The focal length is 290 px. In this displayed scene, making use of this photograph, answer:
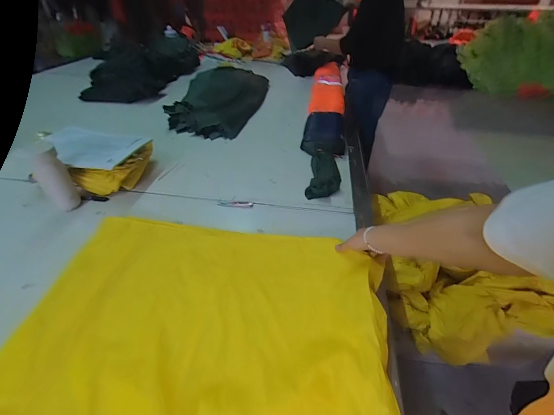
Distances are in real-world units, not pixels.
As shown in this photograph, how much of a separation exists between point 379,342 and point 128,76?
1532mm

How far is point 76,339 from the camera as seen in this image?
49.2 centimetres

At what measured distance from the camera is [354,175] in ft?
4.24

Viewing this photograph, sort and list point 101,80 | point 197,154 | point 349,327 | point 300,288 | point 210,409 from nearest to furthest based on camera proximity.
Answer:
point 210,409 < point 349,327 < point 300,288 < point 197,154 < point 101,80

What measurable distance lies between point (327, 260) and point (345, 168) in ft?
1.41

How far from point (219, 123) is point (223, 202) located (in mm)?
505

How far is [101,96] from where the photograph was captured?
1.45 metres

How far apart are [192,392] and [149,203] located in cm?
53.3

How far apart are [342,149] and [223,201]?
498 millimetres

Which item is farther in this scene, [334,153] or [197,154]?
[197,154]

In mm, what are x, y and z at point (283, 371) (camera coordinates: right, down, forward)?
(9, 258, 455)

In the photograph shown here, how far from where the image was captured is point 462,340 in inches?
37.31

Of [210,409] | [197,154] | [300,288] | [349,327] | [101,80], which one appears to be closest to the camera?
[210,409]

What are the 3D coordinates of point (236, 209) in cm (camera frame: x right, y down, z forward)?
(-11.3, 0.6, 79.9)

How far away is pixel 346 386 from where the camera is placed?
428 mm

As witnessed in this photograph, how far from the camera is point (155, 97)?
1.59 metres

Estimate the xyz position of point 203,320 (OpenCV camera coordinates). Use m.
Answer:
(-0.138, 0.213, 0.547)

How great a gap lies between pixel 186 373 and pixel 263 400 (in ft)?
0.43

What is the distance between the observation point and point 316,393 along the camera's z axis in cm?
42.7

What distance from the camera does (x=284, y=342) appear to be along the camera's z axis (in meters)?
0.50

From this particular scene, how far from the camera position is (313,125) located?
135.7 centimetres

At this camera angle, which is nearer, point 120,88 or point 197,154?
point 197,154
